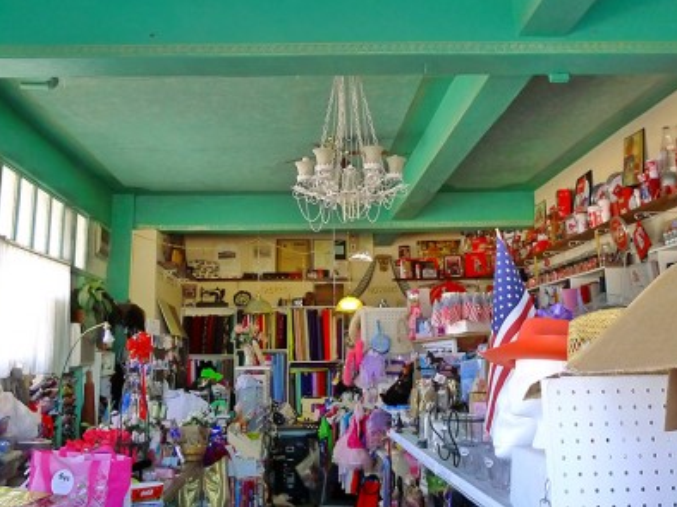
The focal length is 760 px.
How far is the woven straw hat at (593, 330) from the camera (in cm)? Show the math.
Edges: (567, 352), (623, 307)
Actual size ≈ 15.6 cm
Apparent size = √((623 - 567)² + (352 - 307)²) = 72 px
Depth = focal length × actual size / apparent size = 760 × 15.6 / 72 = 164.7 cm
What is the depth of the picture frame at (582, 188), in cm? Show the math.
Edges: (587, 171), (582, 211)
Actual size ≈ 37.5 cm
Apparent size = √((587 - 582)² + (211 - 171)²) = 40 px
Depth = focal length × actual size / apparent size = 760 × 37.5 / 40 = 712.5 cm
